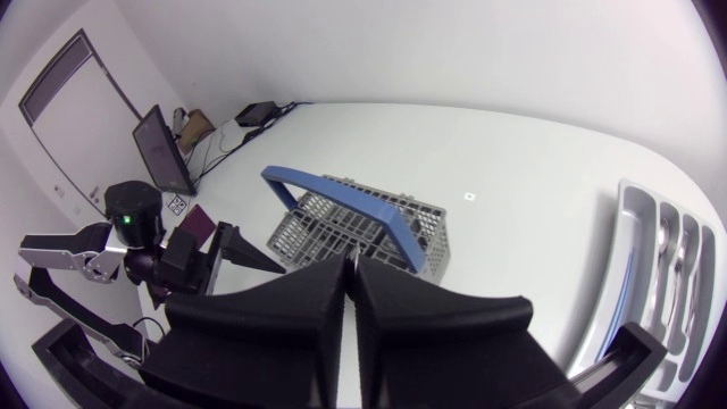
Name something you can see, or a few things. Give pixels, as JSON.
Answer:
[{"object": "basket", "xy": [369, 227]}]

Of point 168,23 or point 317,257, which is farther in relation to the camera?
point 168,23

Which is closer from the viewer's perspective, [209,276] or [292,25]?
[209,276]

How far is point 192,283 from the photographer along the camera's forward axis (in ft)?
0.76

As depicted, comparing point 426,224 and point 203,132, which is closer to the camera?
point 426,224

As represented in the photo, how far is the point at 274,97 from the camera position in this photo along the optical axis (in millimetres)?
1092

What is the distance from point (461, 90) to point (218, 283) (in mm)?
748

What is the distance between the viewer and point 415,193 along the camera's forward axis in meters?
0.47

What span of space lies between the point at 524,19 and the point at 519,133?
0.24 m

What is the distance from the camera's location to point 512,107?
1.652 ft

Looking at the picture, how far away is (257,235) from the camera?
579 millimetres

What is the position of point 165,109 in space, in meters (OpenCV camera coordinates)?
(-1.903, -0.830, 2.015)

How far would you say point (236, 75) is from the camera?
3.666 feet

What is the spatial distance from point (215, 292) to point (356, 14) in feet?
2.49

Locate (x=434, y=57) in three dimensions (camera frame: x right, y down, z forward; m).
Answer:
(0.192, -0.318, 0.532)

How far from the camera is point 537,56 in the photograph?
1.209ft

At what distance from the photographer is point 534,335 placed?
234 mm

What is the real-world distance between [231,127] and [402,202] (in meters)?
1.21
